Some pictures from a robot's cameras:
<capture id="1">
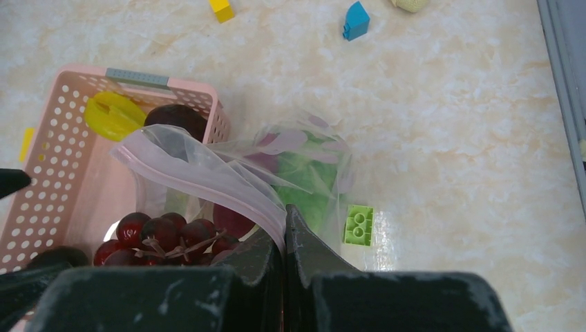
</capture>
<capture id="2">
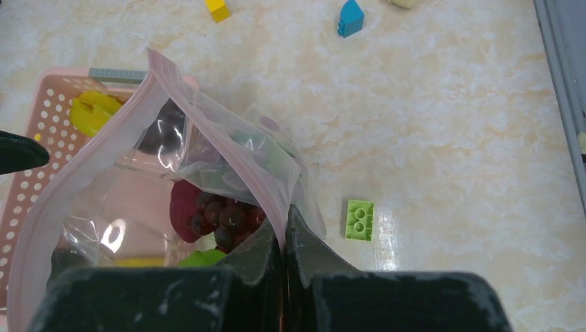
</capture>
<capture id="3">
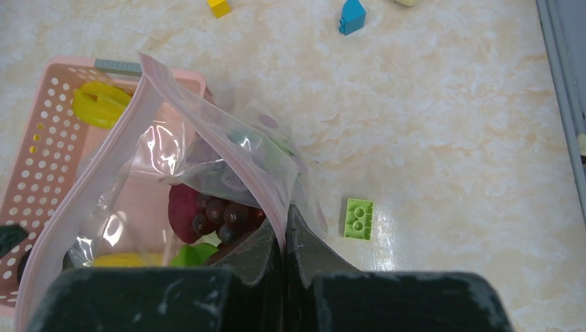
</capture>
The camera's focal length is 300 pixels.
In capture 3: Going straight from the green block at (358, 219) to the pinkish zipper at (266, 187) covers 0.274 m.
